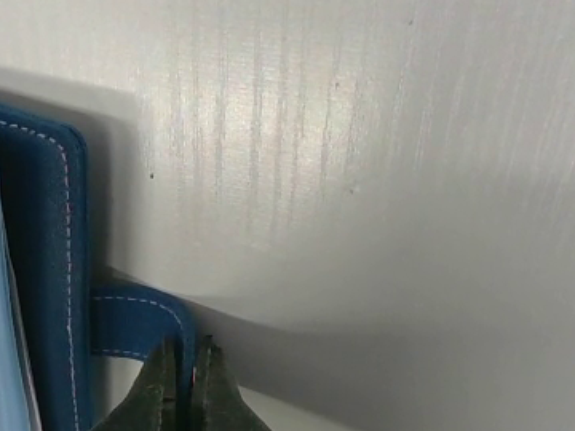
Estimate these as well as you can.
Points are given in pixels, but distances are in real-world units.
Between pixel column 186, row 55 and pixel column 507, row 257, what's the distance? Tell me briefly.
Looks like 2.7 inches.

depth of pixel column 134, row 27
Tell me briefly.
Around 4.7 inches.

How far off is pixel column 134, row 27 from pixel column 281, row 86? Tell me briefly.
It's about 1.2 inches.

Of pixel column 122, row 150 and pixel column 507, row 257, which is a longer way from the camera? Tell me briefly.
My answer is pixel column 122, row 150.

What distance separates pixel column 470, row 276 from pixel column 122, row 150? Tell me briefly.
The distance is about 2.9 inches.

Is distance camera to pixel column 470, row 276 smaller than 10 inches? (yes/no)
yes

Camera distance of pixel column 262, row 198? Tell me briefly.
4.9 inches.

